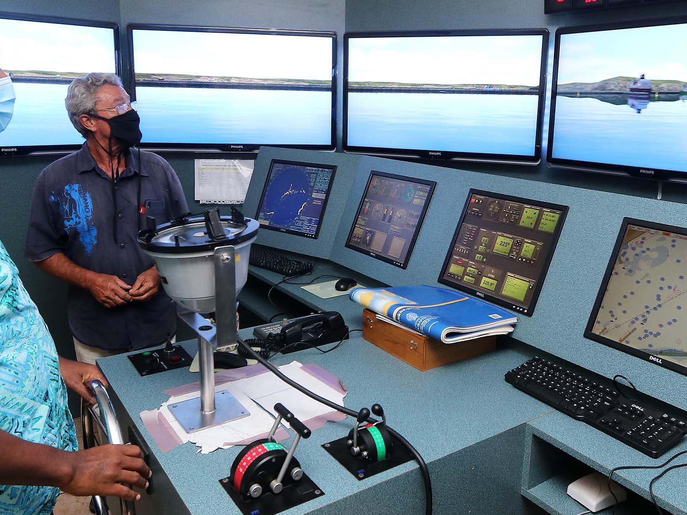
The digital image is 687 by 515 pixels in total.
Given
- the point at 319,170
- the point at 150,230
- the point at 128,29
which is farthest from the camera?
the point at 128,29

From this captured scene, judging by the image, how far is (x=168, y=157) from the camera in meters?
3.89

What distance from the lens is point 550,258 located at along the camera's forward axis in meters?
1.82

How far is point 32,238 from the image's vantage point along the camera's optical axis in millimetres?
2550

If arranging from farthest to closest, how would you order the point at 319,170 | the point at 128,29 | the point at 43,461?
the point at 128,29 > the point at 319,170 > the point at 43,461

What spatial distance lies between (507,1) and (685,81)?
1117 mm

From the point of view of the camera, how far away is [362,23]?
3.77 metres

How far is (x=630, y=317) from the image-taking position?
157 cm

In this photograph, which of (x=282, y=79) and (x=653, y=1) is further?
(x=282, y=79)

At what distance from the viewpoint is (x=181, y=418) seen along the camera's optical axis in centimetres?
155

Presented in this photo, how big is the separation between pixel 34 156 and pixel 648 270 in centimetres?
311

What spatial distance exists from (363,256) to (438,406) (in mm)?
1083

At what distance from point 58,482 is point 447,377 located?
963 millimetres

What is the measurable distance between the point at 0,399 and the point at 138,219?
143cm

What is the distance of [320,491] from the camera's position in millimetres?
1262

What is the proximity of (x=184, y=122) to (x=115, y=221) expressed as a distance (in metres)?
1.35

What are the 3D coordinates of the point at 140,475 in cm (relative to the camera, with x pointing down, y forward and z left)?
(40, 125, 37)

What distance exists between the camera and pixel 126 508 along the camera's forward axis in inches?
57.3

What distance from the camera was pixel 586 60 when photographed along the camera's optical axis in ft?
9.04

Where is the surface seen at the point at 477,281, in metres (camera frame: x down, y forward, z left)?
(0.08, 2.03, -0.43)

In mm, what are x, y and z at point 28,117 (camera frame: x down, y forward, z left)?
(-676, 3447, 1511)
